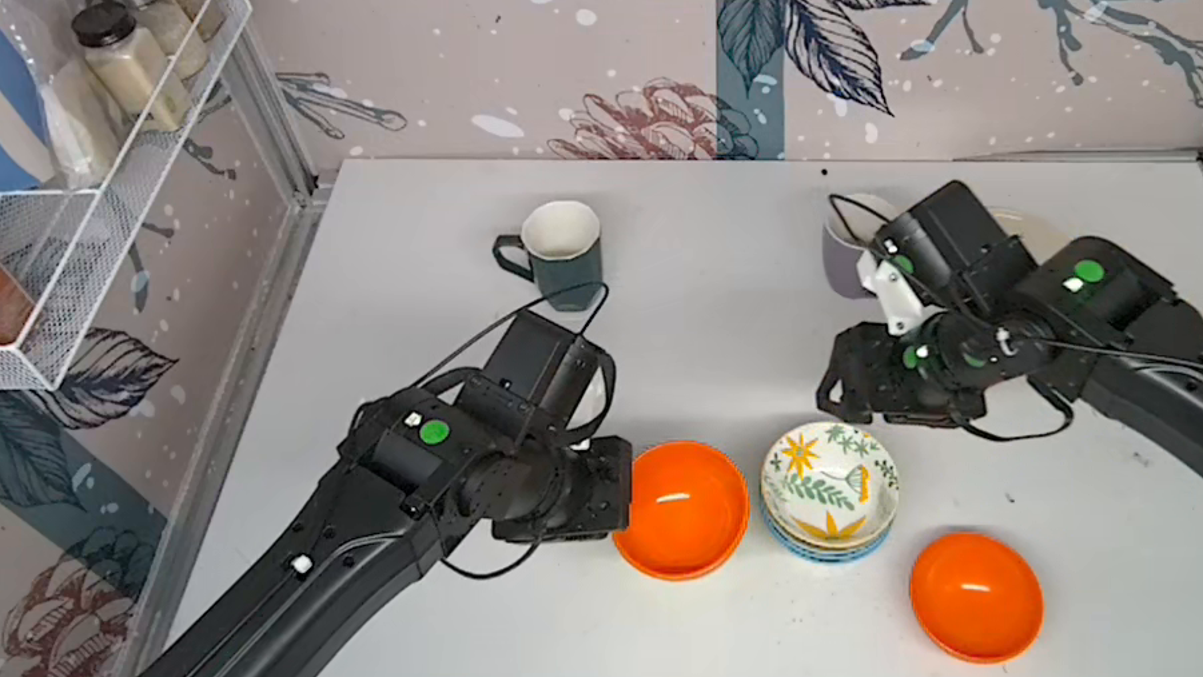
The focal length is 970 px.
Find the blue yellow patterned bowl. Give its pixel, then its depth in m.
(819, 552), 0.838 m
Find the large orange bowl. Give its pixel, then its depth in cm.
(974, 598), 85.2 cm
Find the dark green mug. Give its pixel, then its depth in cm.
(564, 242), 105.7 cm
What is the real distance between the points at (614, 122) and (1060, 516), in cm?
68.8
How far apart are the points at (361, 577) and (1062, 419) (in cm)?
41.5
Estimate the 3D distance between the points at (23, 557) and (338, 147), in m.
0.58
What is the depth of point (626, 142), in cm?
125.6
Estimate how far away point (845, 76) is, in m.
1.21
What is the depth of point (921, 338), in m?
0.65
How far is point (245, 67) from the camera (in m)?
1.12
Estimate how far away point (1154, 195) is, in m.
1.23
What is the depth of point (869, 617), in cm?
87.1
